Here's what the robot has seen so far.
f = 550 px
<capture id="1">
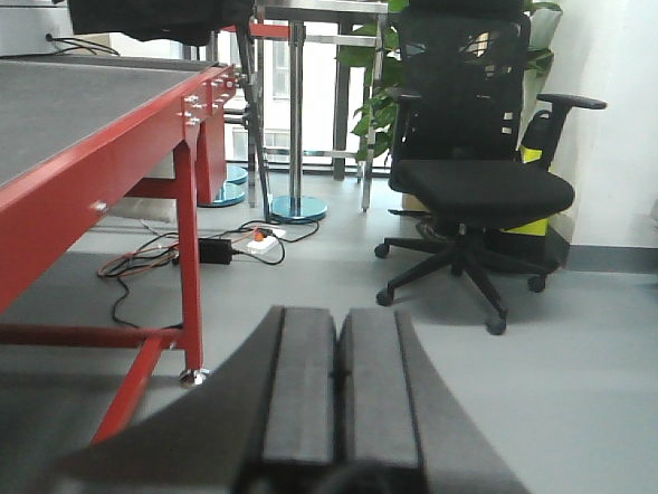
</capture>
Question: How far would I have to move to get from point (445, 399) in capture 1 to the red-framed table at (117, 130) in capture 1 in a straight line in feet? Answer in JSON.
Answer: {"result_ft": 2.7}

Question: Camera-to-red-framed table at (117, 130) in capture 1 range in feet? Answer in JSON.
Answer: {"result_ft": 2.7}

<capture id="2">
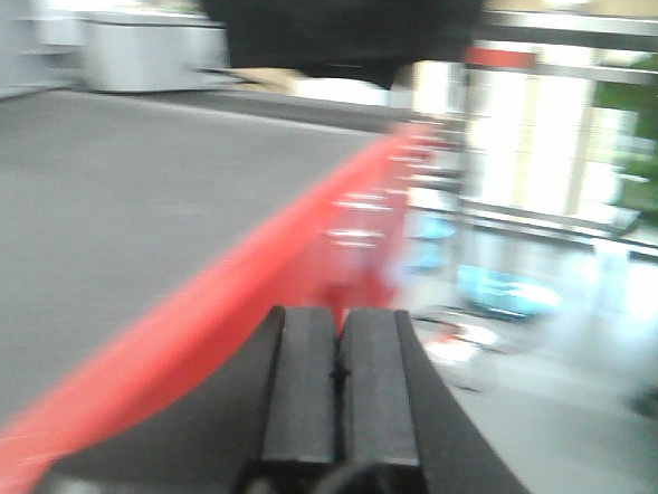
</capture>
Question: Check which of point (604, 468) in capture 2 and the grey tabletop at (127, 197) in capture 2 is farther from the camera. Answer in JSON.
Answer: {"result": "point (604, 468) in capture 2"}

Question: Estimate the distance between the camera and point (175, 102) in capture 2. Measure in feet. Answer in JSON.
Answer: {"result_ft": 3.5}

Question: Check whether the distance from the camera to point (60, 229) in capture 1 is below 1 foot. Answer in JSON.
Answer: {"result": false}

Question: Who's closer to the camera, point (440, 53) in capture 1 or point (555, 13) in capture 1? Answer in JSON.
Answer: {"result": "point (440, 53) in capture 1"}

